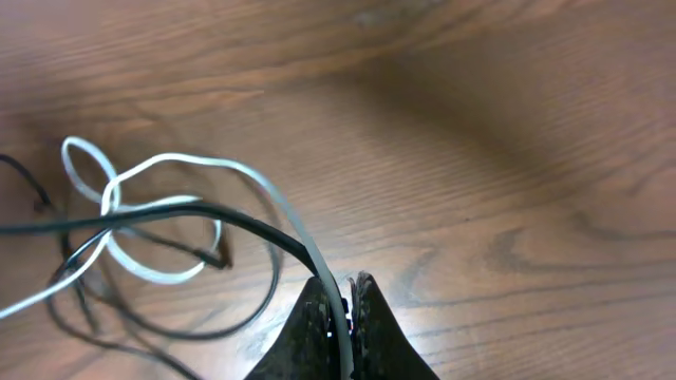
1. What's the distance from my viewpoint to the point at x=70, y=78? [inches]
12.8 in.
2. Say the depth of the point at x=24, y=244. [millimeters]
That's 317 mm.
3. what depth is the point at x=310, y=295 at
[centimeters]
8.2 cm from the camera.
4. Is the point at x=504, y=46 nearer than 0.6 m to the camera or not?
yes
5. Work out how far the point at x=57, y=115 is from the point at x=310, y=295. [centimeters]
It comes to 36.7 cm.
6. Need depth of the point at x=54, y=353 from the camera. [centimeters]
31.0 cm or so.
